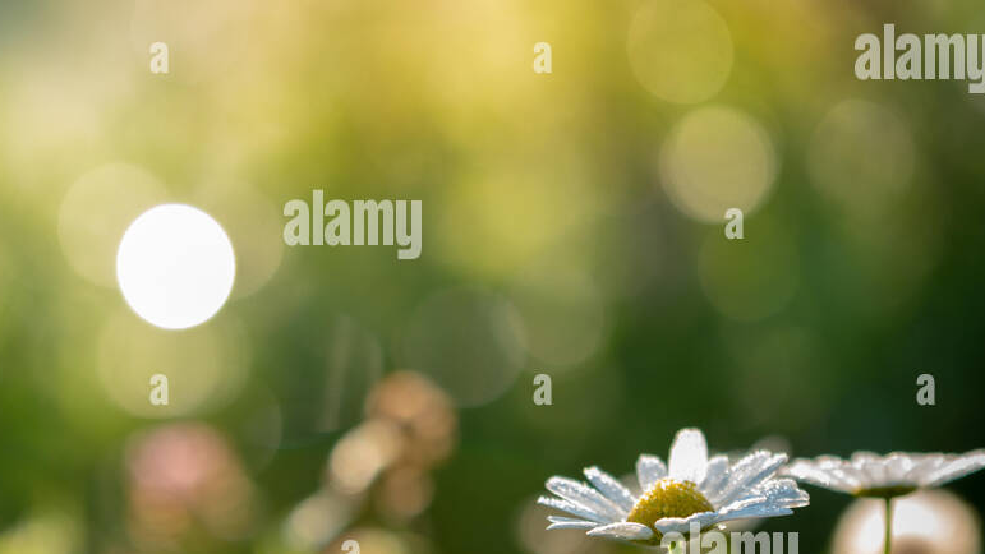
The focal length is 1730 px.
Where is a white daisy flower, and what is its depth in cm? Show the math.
Location: (673, 495)
Edge pixels: (537, 502), (800, 489)
Span in pixels = sqrt((800 - 537)^2 + (502 - 489)^2) = 263 px
Real span ≈ 4.4 cm
Depth = focal length * real span / span in pixels = 1730 * 4.4 / 263 = 28.9 cm
